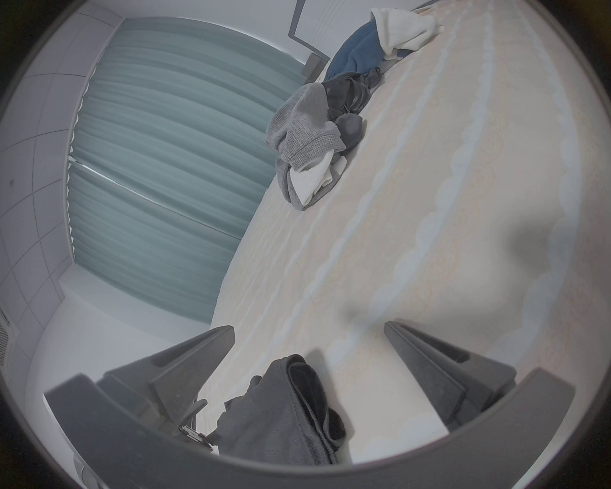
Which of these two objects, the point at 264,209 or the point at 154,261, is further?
the point at 154,261

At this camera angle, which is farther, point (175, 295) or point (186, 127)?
point (175, 295)

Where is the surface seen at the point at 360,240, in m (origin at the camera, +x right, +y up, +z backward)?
(0.051, 0.004, -0.147)

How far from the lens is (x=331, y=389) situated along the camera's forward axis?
103 mm

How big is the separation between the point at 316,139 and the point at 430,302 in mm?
213

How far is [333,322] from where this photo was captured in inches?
5.33

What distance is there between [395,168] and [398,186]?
0.96 inches

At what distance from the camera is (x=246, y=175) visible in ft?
4.428

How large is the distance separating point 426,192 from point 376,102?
24.4 cm

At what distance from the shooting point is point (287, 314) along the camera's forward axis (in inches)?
8.10

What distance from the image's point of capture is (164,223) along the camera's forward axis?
1347mm

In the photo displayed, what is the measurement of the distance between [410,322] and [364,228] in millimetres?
90

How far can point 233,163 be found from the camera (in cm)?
126.8

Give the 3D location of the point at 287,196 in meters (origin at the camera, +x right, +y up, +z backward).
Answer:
(-0.040, 0.109, -0.368)

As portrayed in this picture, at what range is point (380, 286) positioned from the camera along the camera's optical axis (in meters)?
0.111

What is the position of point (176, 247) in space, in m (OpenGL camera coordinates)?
(-1.388, -0.031, -1.503)

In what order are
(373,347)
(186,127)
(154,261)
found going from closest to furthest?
1. (373,347)
2. (186,127)
3. (154,261)

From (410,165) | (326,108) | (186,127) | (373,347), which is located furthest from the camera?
(186,127)

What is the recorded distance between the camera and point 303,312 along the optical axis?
0.178 metres

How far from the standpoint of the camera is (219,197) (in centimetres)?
138.5

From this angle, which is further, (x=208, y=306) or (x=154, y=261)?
(x=208, y=306)

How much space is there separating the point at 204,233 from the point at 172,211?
390 millimetres

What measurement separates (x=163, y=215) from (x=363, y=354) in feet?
6.289
